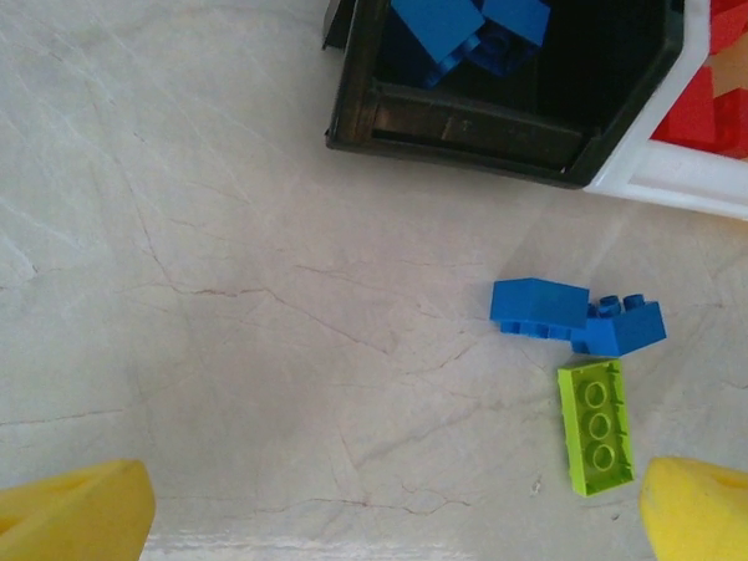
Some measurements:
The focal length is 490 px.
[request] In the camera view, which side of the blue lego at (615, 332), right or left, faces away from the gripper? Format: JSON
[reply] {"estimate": "right"}
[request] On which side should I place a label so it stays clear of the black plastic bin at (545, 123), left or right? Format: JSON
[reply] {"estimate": "left"}
